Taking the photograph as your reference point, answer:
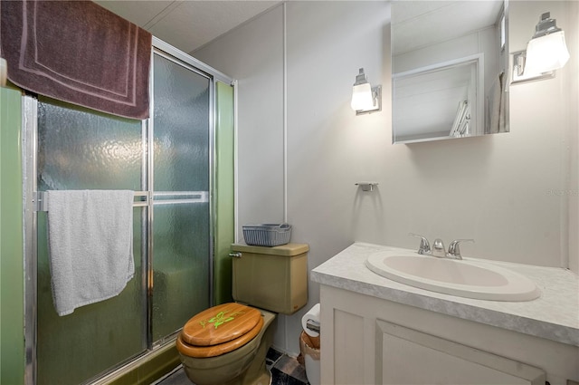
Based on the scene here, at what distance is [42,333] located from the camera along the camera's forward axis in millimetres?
1037

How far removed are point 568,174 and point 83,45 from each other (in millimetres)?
2161

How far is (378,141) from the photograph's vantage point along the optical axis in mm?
1261

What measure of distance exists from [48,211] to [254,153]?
3.73 feet

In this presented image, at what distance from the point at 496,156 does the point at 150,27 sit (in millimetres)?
2378

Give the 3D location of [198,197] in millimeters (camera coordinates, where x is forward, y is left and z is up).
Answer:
(1662, 660, -39)

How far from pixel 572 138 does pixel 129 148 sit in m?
2.04

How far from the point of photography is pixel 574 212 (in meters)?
0.84

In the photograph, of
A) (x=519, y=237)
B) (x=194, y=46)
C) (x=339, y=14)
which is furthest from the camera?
(x=194, y=46)

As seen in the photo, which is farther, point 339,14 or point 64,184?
point 339,14

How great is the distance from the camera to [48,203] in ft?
3.29

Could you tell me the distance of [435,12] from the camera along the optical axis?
1088 mm

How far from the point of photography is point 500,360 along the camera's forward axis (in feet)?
1.95

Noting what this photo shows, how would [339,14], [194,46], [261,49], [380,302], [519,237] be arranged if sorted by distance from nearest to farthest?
1. [380,302]
2. [519,237]
3. [339,14]
4. [261,49]
5. [194,46]

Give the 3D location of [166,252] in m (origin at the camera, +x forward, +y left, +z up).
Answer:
(1.49, 0.80, -0.39)

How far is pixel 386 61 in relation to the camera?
1232mm

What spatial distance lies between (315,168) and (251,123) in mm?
644

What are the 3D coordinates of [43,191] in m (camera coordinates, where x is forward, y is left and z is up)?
(1.02, 1.10, 0.00)

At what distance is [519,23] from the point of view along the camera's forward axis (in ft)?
3.09

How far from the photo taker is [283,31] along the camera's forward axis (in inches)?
62.6

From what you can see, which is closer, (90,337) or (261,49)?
(90,337)

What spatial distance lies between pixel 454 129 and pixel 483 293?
73 cm

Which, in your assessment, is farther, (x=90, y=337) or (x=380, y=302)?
(x=90, y=337)
